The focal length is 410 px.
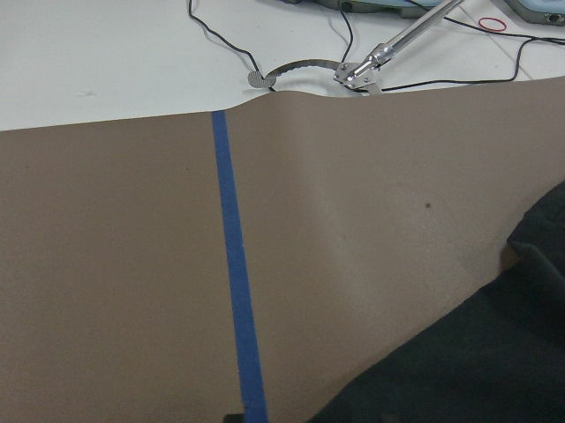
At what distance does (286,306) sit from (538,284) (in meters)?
0.131

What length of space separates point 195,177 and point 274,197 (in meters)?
0.055

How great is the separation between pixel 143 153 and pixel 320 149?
0.397ft

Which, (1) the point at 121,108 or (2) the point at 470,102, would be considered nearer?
(2) the point at 470,102

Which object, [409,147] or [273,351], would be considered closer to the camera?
[273,351]

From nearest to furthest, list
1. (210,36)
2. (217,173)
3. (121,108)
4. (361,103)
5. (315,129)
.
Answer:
(217,173), (315,129), (361,103), (121,108), (210,36)

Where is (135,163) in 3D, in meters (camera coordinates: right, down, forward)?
(-0.099, -0.034, 0.275)

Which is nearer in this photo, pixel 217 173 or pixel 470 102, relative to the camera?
pixel 217 173

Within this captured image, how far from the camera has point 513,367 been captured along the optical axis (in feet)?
0.619

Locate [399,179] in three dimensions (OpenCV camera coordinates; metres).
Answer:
(0.076, -0.023, 0.268)

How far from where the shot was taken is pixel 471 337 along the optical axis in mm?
199

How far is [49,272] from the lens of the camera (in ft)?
0.727

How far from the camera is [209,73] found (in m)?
0.530

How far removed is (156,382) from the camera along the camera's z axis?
0.610 ft

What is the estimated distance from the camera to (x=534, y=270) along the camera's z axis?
0.215 meters

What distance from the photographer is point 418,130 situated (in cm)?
30.0

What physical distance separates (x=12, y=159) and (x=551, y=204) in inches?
13.66

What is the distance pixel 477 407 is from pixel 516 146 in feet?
0.627

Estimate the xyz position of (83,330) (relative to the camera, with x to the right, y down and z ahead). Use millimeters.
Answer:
(-98, 57, 201)

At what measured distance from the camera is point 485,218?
0.248 m

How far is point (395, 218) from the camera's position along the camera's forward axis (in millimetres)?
247

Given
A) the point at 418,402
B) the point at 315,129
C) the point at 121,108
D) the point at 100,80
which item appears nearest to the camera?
the point at 418,402

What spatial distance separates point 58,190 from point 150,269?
90 millimetres
